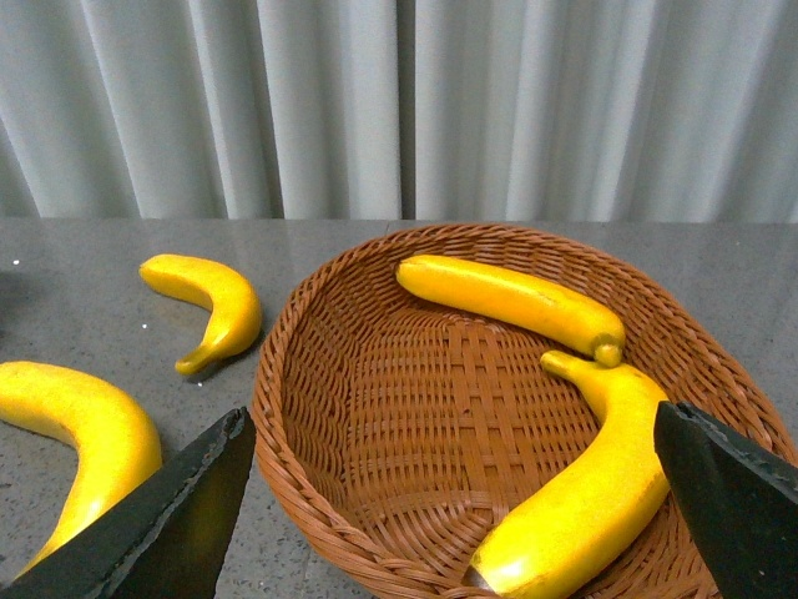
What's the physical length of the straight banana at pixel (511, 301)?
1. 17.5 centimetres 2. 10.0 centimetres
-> 1. 17.5 centimetres
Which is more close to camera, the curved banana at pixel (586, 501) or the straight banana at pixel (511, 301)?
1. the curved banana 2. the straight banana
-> 1. the curved banana
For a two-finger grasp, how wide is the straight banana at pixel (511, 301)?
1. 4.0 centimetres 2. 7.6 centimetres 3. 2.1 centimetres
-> 1. 4.0 centimetres
